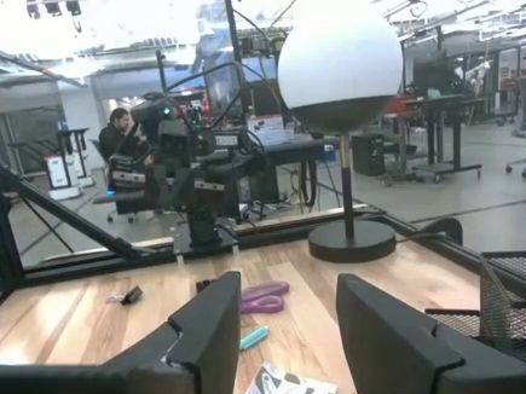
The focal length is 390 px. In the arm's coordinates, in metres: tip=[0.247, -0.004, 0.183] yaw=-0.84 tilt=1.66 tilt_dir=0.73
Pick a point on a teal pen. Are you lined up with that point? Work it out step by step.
Teal pen: at (258, 336)
Going straight down, the gripper lands: below the picture
Error right in the picture ~ -0.025 m
Error up in the picture ~ 0.310 m
Picture right, in the arm's axes = (cos(yaw), sin(yaw)) = (cos(-0.84), sin(-0.84)) = (0.667, -0.745)
Picture up, in the arm's axes = (-sin(yaw), cos(yaw)) = (0.745, 0.667)
Move = error right * picture right + error up * picture up = -0.025 * (0.667, -0.745) + 0.310 * (0.745, 0.667) = (0.214, 0.225) m
New position = tip + move = (0.247, -0.004) + (0.214, 0.225) = (0.461, 0.221) m
Length of the move = sqrt(0.214**2 + 0.225**2) = 0.311 m
Lined up (within 0.02 m)? 0.311 >= 0.02, so no
